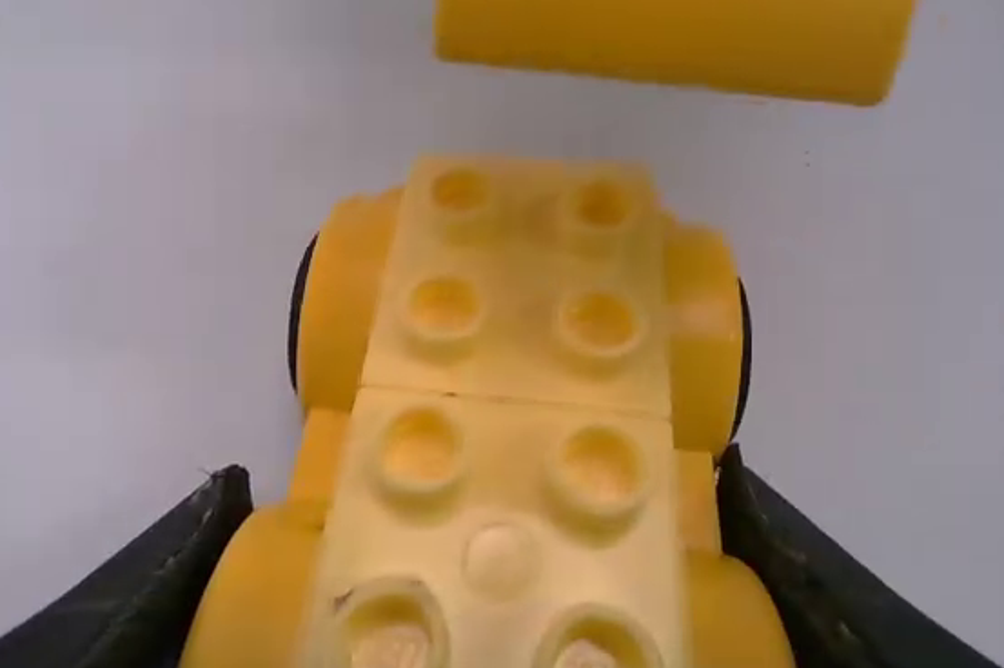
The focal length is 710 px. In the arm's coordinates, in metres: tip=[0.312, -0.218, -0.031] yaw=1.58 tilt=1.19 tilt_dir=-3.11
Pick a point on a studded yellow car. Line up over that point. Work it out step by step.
Studded yellow car: pixel (502, 438)
Spot straight below the gripper: (465, 510)
Error right in the picture ≈ 0.005 m
Error up in the picture ≈ -0.006 m (measured in the arm's xy plane; from this camera angle, the point appears above the landing spot)
Picture right, in the arm's axes = (cos(yaw), sin(yaw)) = (cos(1.58), sin(1.58)) = (-0.009, 1.000)
Picture up, in the arm's axes = (-sin(yaw), cos(yaw)) = (-1.000, -0.009)
Move = error right · picture right + error up · picture up = 0.005 · (-0.009, 1.000) + (-0.006) · (-1.000, -0.009) = (0.006, 0.005) m
Target = tip + move = (0.312, -0.218) + (0.006, 0.005) = (0.318, -0.213) m
Distance to move = √(0.006² + 0.005²) = 0.008 m
Lined up already (within 0.02 m)? 0.008 < 0.02, so yes
